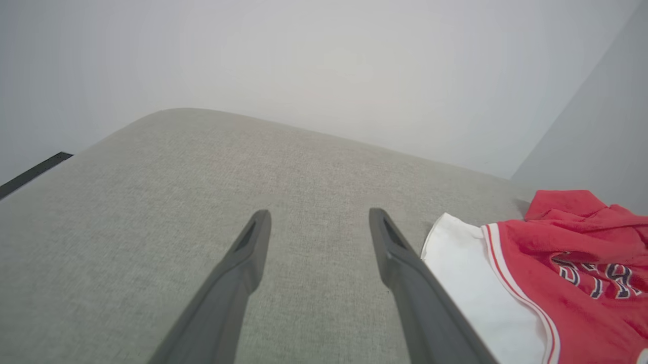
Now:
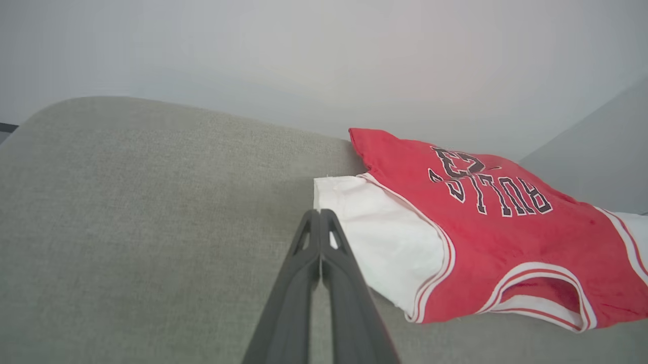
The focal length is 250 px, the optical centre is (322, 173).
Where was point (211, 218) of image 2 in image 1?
[254, 142]
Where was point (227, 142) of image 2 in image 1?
[261, 120]
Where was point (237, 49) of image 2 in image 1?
[264, 91]
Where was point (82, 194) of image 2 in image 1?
[177, 132]
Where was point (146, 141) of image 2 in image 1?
[212, 118]
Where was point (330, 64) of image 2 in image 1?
[326, 92]
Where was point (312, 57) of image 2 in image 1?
[313, 89]
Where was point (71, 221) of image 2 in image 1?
[171, 140]
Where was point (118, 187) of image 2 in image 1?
[198, 130]
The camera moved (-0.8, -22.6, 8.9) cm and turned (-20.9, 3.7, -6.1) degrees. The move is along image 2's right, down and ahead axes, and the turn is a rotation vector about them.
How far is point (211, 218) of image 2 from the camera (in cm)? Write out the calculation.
Match in image 1: (254, 142)
Lens distortion: small
With the camera's turn undone = (254, 142) rotated by (20.9, -3.7, 6.1) degrees = (236, 29)
Shift in y = 29 − 218 = -189 px
Pixels from centre = 29 − 173 = -144 px
Depth = (focal length × move down − pixels from centre × move ahead) ÷ shift = (250 × (-22.6) − (-144) × 8.9) ÷ (-189) = (-5650 − (-1281.6)) ÷ (-189) = -4368.4 ÷ (-189) = 23.1 cm
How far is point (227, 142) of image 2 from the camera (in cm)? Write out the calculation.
Match in image 1: (261, 120)
Lens distortion: small
With the camera's turn undone = (261, 120) rotated by (20.9, -3.7, 6.1) degrees = (244, 0)
Shift in y = 0 − 142 = -142 px
Pixels from centre = 0 − 173 = -173 px
Depth = (focal length × move down − pixels from centre × move ahead) ÷ shift = (250 × (-22.6) − (-173) × 8.9) ÷ (-142) = (-5650 − (-1539.7)) ÷ (-142) = -4110.3 ÷ (-142) = 28.9 cm
